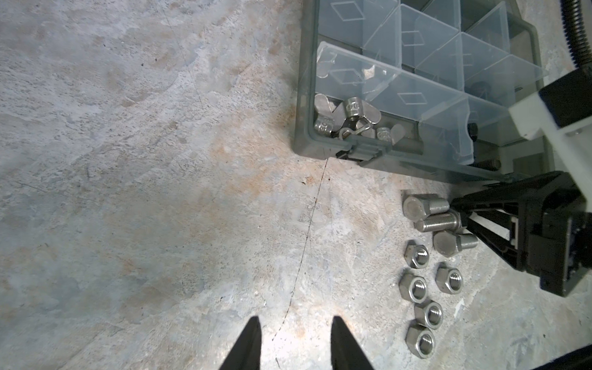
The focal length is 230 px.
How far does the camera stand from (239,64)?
21.2 centimetres

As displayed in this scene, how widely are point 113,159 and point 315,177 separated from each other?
159 millimetres

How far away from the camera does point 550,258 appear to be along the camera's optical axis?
0.17m

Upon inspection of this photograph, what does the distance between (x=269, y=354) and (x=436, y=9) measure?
36.1 centimetres

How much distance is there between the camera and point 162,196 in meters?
0.17

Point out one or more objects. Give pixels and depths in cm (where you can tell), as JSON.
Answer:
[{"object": "worktop", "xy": [116, 164], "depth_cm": 16.7}, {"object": "case", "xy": [304, 76]}]

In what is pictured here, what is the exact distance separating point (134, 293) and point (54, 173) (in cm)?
9.3

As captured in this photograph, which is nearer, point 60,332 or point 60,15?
point 60,332

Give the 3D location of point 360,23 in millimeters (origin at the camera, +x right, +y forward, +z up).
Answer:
(63, 228, 146)

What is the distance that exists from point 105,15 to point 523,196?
14.22 inches

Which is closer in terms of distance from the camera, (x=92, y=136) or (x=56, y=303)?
(x=56, y=303)

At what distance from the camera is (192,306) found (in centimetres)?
16.6

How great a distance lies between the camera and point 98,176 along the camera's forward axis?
0.533ft

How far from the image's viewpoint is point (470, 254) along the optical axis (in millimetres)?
262

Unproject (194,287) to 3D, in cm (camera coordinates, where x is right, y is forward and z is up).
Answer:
(-7.6, 16.8, -7.2)

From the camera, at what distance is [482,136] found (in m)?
0.29

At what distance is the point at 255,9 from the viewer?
227 mm

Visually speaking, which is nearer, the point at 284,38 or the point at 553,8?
the point at 284,38
